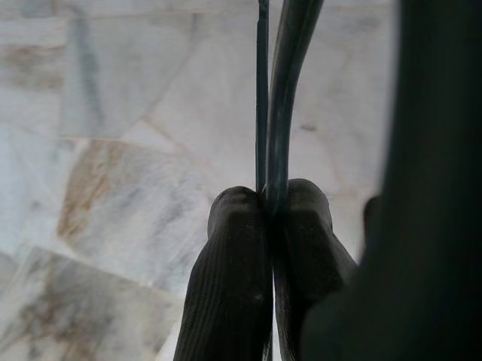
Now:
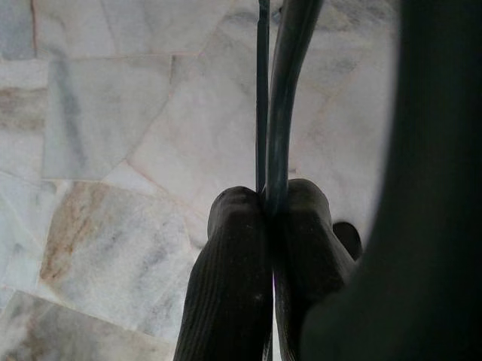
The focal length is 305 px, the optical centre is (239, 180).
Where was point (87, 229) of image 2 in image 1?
[105, 186]
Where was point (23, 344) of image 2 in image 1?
[41, 298]
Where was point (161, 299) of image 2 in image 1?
[177, 256]
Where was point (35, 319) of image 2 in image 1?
[53, 274]
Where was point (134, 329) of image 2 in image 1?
[150, 285]
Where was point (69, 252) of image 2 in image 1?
[86, 209]
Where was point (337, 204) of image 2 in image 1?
[356, 163]
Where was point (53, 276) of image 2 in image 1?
[70, 233]
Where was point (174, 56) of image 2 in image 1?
[195, 13]
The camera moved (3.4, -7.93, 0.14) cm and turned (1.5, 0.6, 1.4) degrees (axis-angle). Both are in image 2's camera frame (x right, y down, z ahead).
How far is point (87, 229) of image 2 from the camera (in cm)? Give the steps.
Same point in image 1: (105, 186)
Lens distortion: small
Corrected for the turn = (105, 186) rotated by (-1.5, -0.6, -1.4) degrees = (101, 197)
Disparity in y = 197 - 229 = -32 px
Pixels from centre = 197 - 180 = 17 px
Depth = (focal length * move down - pixels from centre * move ahead) / disparity = (305 * (-7.93) - 17 * 0.14) / (-32) = (-2418.65 - 2.38) / (-32) = -2421.03 / (-32) = 75.7 cm
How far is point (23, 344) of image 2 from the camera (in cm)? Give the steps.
Same point in image 1: (41, 298)
Lens distortion: small
Corrected for the turn = (41, 298) rotated by (-1.5, -0.6, -1.4) degrees = (37, 313)
Disparity in y = 313 - 344 = -31 px
Pixels from centre = 313 - 180 = 133 px
Depth = (focal length * move down - pixels from centre * move ahead) / disparity = (305 * (-7.93) - 133 * 0.14) / (-31) = (-2418.65 - 18.62) / (-31) = -2437.27 / (-31) = 78.6 cm
